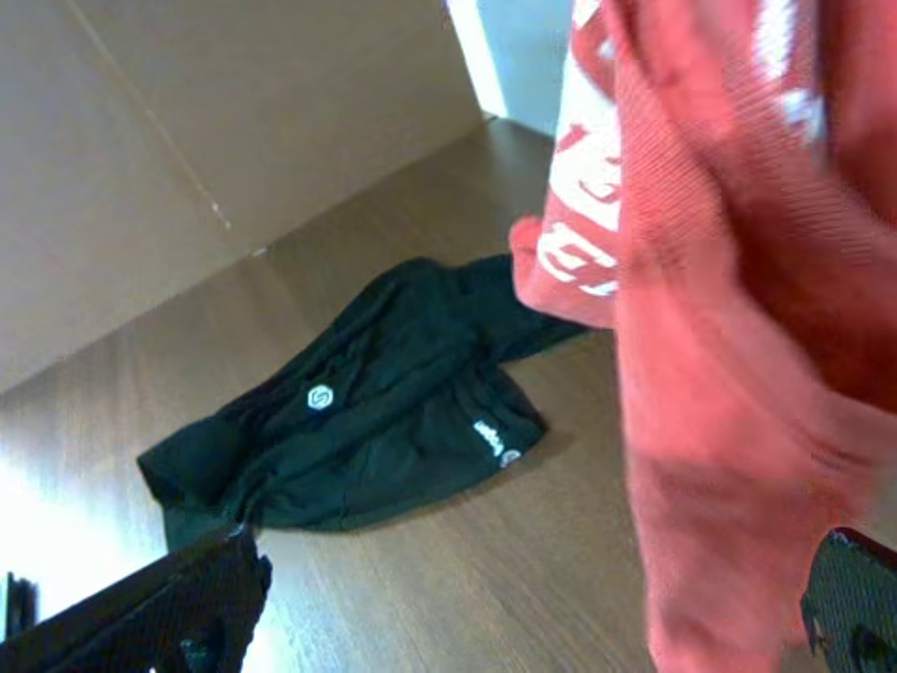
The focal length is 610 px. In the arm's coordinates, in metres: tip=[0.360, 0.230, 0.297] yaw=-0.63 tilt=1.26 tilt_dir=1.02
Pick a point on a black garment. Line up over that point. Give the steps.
Black garment: at (427, 421)
Where the gripper would land: below the image
Offset right in the image ≈ -0.169 m
Offset up in the image ≈ 0.288 m
Image right, in the arm's axes = (cos(yaw), sin(yaw)) = (cos(-0.63), sin(-0.63)) = (0.808, -0.589)
Image up, in the arm's axes = (-sin(yaw), cos(yaw)) = (0.589, 0.808)
Move = offset right × image right + offset up × image up = -0.169 × (0.808, -0.589) + 0.288 × (0.589, 0.808) = (0.033, 0.332) m
Target = tip + move = (0.360, 0.230) + (0.033, 0.332) = (0.393, 0.562) m
Distance to move = √(0.033² + 0.332²) = 0.334 m
Lined up to begin with (within 0.02 m)? 0.334 ≥ 0.02, so no
